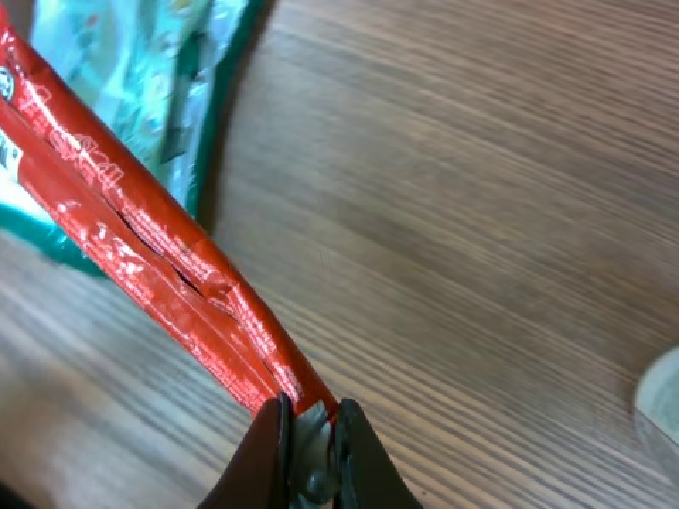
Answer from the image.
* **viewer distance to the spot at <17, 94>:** 0.12 m
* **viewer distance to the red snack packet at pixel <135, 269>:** 0.11 m
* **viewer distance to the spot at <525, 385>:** 0.22 m
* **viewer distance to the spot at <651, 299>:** 0.20 m
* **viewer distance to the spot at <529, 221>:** 0.21 m
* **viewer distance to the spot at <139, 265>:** 0.11 m
